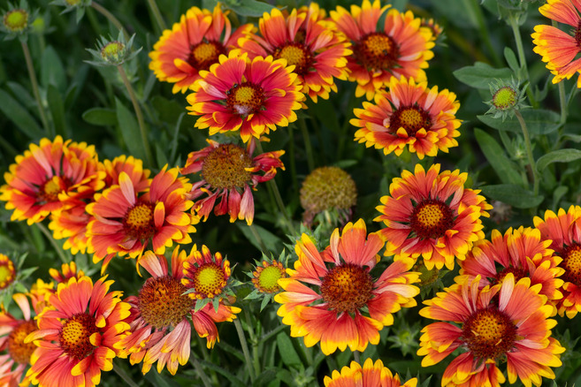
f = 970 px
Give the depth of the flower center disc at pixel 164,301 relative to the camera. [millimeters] ~460 millimeters
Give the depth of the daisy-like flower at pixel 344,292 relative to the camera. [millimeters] ~443 millimeters
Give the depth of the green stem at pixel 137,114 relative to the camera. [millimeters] ~527 millimeters
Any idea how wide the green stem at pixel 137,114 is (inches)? ~0.1 inches
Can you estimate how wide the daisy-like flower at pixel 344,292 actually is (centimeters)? ~6.5 centimeters
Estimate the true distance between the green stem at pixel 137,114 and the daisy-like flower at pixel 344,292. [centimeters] ~16.6 centimeters
